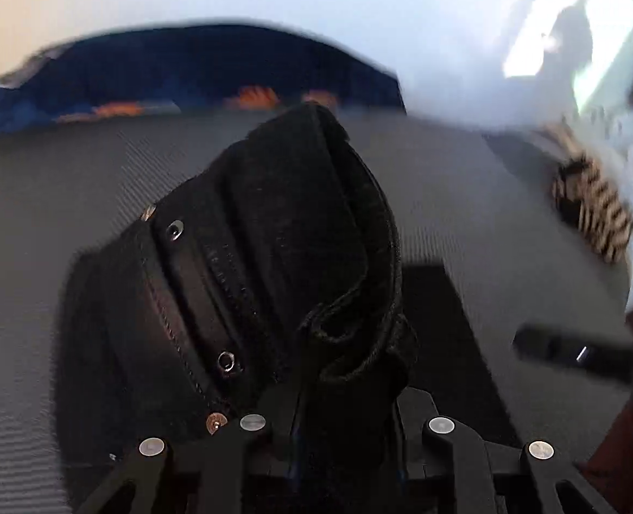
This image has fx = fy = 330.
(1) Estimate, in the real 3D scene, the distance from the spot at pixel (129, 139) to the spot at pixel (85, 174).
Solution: The distance is about 3 inches.
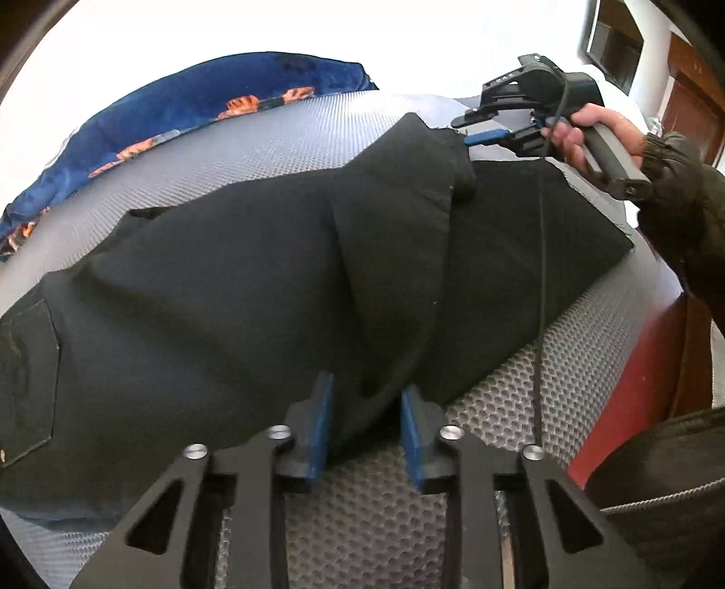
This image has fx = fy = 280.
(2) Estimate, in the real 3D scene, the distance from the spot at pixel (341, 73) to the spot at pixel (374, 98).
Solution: The distance is about 3 inches.
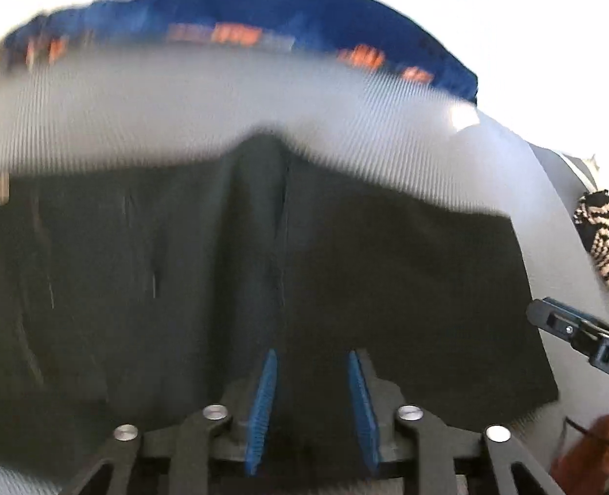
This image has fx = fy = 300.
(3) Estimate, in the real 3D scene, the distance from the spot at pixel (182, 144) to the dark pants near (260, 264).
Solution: The distance is about 5 inches.
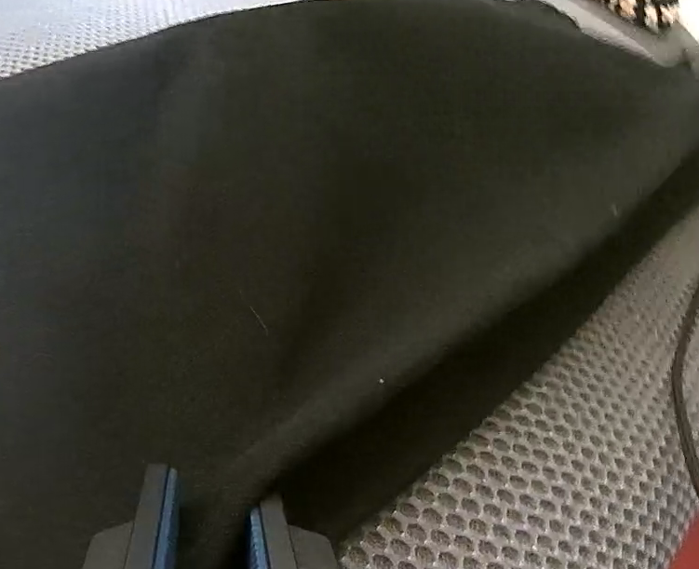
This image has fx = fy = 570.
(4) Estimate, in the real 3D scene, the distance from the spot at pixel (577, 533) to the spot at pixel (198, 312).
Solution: The distance is about 5 inches.
